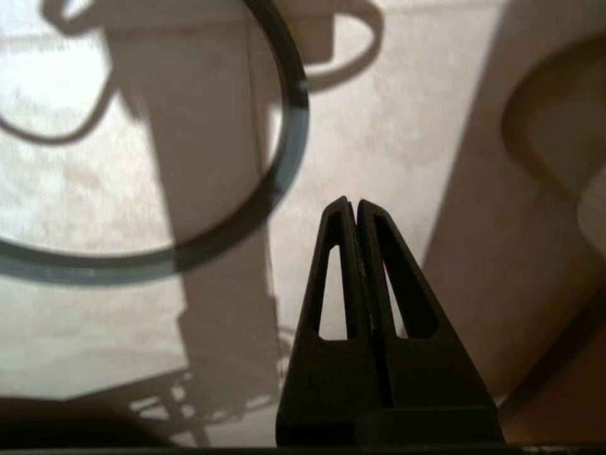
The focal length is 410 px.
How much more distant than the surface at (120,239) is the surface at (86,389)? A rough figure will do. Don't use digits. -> eleven centimetres
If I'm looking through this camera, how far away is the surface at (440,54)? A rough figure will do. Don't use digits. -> twenty-nine centimetres
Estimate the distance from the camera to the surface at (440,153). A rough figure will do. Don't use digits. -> thirty-five centimetres
